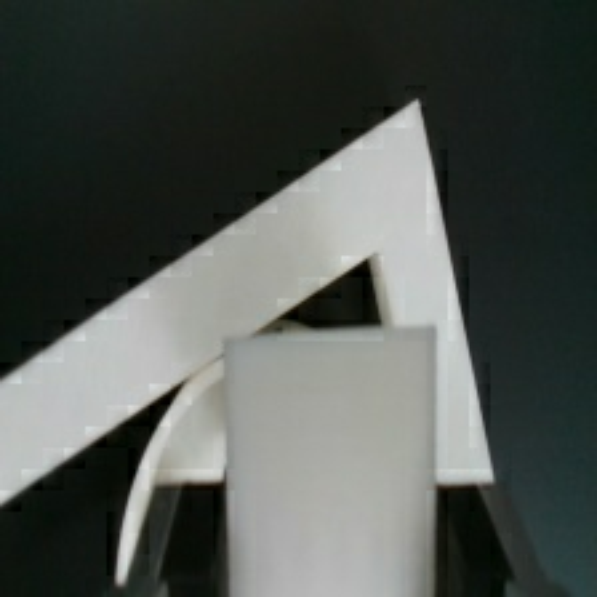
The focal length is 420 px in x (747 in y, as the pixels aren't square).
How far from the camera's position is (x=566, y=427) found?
0.164 meters

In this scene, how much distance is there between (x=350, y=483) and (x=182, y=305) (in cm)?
7.3

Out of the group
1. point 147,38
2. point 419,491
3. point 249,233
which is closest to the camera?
point 419,491

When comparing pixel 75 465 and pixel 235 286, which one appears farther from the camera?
pixel 75 465

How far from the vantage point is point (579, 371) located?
0.162m

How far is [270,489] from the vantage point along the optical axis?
76 mm

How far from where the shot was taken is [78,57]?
0.511ft

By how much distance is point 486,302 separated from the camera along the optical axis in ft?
0.528

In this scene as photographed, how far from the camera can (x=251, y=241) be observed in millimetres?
129

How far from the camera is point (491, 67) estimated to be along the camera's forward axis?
156mm

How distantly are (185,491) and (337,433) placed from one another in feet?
0.099

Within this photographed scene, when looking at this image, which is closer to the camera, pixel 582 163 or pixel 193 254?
pixel 193 254

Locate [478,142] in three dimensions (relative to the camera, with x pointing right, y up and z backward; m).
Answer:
(0.065, 0.032, -0.158)

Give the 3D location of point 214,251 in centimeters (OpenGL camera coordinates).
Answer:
(-2.7, 0.7, -12.9)

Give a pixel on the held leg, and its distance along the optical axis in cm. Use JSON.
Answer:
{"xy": [326, 427], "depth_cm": 7.6}

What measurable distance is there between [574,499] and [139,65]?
191mm

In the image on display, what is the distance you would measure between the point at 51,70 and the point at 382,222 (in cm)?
12.5

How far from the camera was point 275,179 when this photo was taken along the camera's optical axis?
0.158 meters
